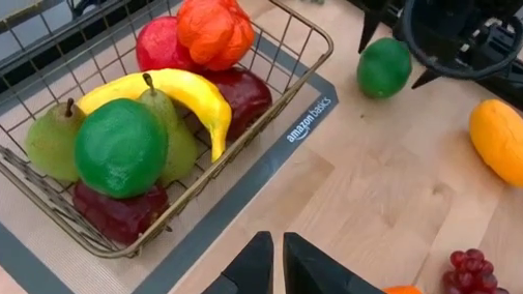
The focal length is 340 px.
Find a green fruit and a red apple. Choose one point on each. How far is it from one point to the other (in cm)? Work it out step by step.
Green fruit: pixel (122, 136), depth ≈ 24.0 cm
Red apple: pixel (162, 53), depth ≈ 35.2 cm
Offset across the image ≈ 10.5 cm
Depth offset = 35.2 - 24.0 = 11.2 cm
Total distance = sqrt(offset across the image^2 + depth offset^2) = sqrt(10.5^2 + 11.2^2) = 15.4 cm
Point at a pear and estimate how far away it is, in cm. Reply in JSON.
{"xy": [55, 127], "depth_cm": 28.9}
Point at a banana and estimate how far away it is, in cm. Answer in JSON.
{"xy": [184, 86], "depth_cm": 31.2}
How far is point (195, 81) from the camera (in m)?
0.31
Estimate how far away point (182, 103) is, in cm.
31.5
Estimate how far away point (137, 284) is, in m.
0.32
